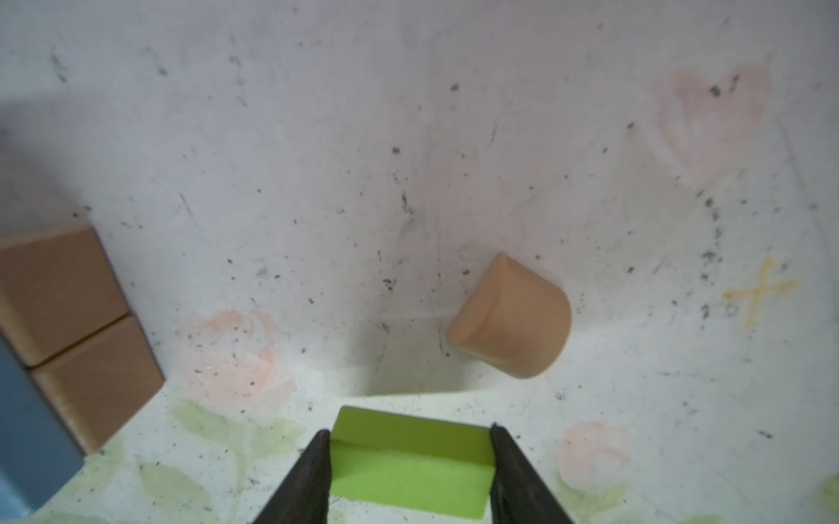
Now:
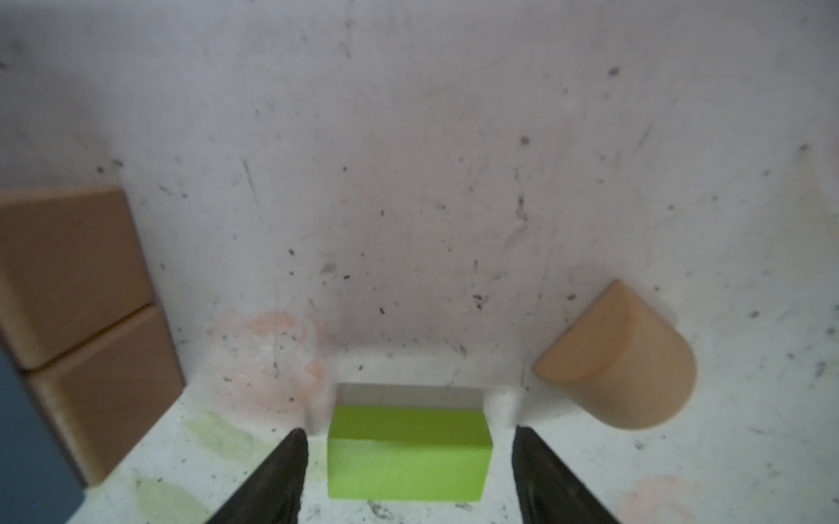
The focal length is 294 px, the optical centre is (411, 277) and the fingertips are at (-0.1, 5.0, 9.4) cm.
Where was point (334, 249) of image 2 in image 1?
[262, 254]
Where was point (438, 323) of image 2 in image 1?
[359, 306]
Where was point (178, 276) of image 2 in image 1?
[146, 290]
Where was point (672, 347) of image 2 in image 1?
[545, 302]
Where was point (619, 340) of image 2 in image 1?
[493, 302]
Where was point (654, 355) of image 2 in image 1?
[526, 311]
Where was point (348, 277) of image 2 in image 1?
[279, 276]
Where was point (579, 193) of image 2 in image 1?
[450, 186]
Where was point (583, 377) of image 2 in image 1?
[470, 336]
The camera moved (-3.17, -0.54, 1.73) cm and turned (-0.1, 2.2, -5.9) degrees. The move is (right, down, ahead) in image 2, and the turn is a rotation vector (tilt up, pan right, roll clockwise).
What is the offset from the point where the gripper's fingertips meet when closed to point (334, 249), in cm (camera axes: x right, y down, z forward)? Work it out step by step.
Match in image 1: (262, 254)
Lens distortion: small
With the camera's turn undone = (262, 254) rotated by (0.1, -2.2, 5.9) degrees = (251, 237)
Shift in x = 251 − 334 = -83 px
Pixels from centre = 251 − 411 = -160 px
Depth = (focal length × move right − pixels from centre × move ahead) / shift = (294 × (-3.17) − (-160) × 1.73) / (-83) = (-931.98 − (-276.8)) / (-83) = -655.18 / (-83) = 7.9 cm
Right of the camera = (x − centre x) × depth / focal length = (334 − 411) × 7.9 / 294 = -2.1 cm
Down from the camera = (y − centre y) × depth / focal length = (249 − 277) × 7.9 / 294 = -0.8 cm
Offset = (right, down, depth) − fingertips = (-2.1, -0.8, 7.9) − (-0.1, 5.0, 9.4) = (-2.0, -5.8, -1.5) cm
If I closed now, would that point be between the fingertips? no
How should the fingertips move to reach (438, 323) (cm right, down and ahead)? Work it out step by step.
Match in image 1: (359, 306)
Lens distortion: small
With the camera's turn undone = (359, 306) rotated by (0.1, -2.2, 5.9) degrees = (345, 300)
Shift in x = 345 − 438 = -93 px
Pixels from centre = 345 − 411 = -66 px
Depth = (focal length × move right − pixels from centre × move ahead) / shift = (294 × (-3.17) − (-66) × 1.73) / (-93) = (-931.98 − (-114.18)) / (-93) = -817.8 / (-93) = 8.8 cm
Right of the camera = (x − centre x) × depth / focal length = (438 − 411) × 8.8 / 294 = 0.8 cm
Down from the camera = (y − centre y) × depth / focal length = (323 − 277) × 8.8 / 294 = 1.4 cm
Offset = (right, down, depth) − fingertips = (0.8, 1.4, 8.8) − (-0.1, 5.0, 9.4) = (0.9, -3.6, -0.6) cm
If I closed now, would that point be between the fingertips? no
